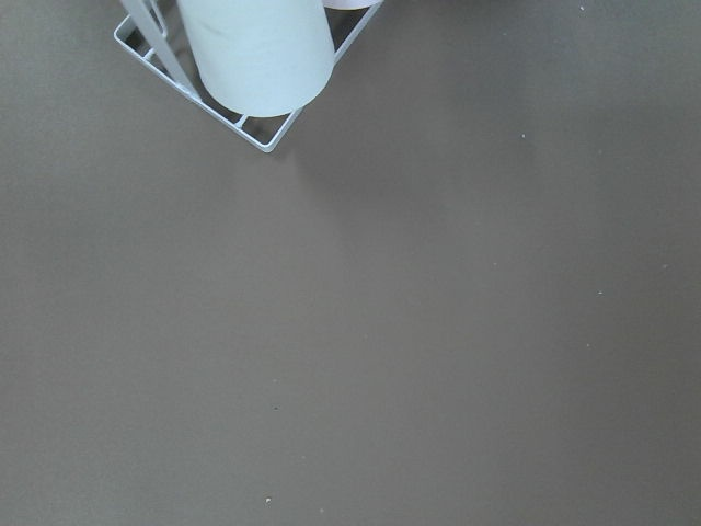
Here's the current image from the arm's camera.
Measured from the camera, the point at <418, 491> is 35.9 cm away.
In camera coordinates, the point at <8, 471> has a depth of 34.2 cm.
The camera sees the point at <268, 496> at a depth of 35.3 cm.
